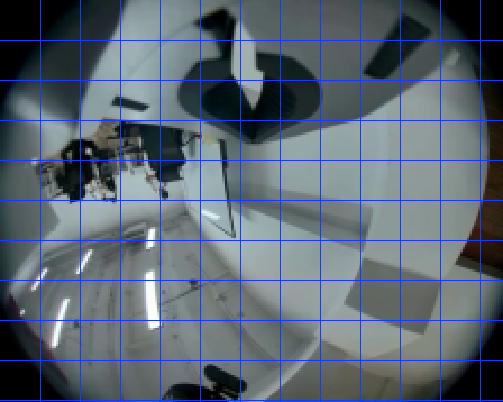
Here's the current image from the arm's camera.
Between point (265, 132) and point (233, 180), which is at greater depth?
Point (233, 180).

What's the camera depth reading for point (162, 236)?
348.7 cm.

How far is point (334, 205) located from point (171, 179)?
140.1 cm.

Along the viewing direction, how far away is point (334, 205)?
55.3 cm.

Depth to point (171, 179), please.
108.8 cm.

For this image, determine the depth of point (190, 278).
211.8 cm.

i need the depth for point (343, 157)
46.2 cm.

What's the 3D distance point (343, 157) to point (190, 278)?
306.2 cm.

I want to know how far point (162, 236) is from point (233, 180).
396.1 cm.

